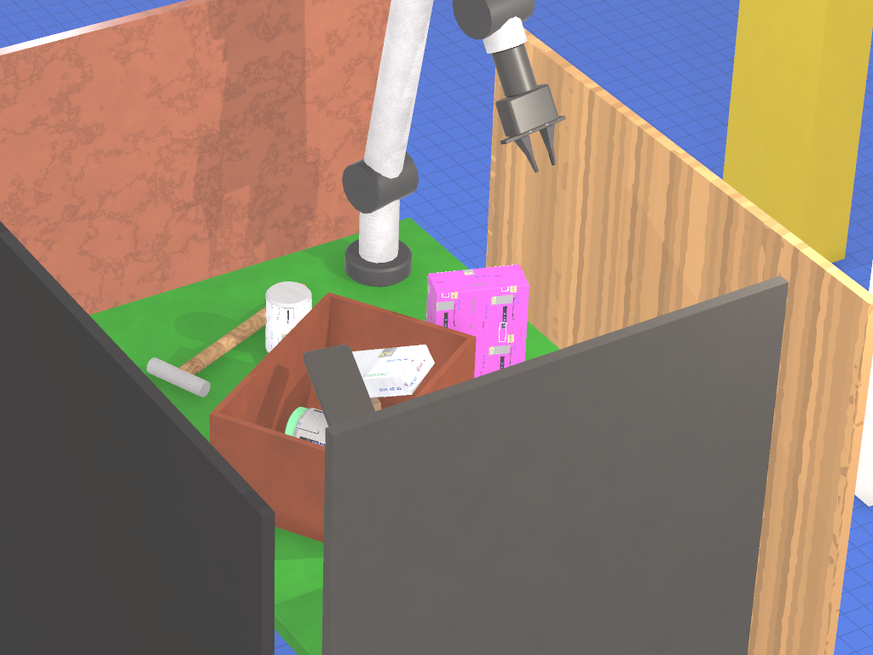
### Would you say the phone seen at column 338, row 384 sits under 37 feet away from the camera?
Yes

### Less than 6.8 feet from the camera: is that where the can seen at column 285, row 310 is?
No

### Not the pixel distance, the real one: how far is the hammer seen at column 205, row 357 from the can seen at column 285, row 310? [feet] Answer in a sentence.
I get 0.5 feet.

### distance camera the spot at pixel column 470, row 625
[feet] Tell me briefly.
Approximately 15.3 feet.

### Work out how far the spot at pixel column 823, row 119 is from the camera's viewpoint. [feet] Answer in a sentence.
The camera is 22.3 feet from the spot at pixel column 823, row 119.

